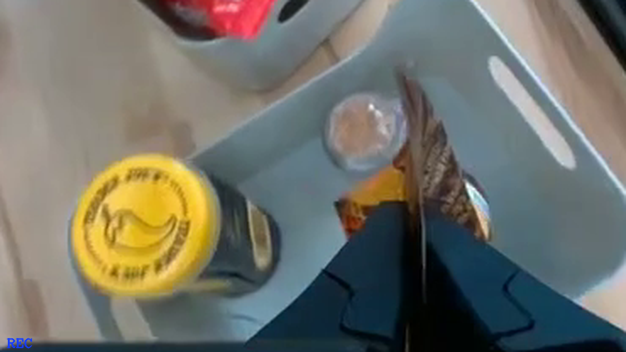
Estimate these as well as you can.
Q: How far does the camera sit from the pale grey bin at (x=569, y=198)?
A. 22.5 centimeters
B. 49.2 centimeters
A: A
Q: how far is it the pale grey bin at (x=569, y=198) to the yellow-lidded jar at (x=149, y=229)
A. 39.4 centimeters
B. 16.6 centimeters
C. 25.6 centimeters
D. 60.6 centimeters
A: B
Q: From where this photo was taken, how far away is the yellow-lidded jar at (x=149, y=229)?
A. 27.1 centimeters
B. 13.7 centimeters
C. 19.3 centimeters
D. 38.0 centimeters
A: C
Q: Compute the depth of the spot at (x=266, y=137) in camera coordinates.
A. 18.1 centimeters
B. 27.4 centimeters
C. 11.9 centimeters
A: B
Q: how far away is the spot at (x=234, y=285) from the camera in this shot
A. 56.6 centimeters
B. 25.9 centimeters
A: B
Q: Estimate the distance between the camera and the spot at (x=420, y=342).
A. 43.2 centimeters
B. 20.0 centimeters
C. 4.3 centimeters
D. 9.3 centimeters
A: D
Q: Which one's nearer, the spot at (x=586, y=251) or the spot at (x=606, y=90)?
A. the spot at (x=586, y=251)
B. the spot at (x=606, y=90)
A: A
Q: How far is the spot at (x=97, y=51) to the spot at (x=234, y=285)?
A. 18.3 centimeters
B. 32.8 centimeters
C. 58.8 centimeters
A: A
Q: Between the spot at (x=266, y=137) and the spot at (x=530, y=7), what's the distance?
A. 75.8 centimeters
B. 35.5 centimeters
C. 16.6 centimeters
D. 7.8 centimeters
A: C
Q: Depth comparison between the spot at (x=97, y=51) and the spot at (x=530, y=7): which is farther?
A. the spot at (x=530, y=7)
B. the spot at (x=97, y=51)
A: B
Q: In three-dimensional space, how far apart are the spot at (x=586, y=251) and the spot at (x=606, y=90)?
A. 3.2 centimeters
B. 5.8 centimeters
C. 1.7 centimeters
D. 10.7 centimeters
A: D
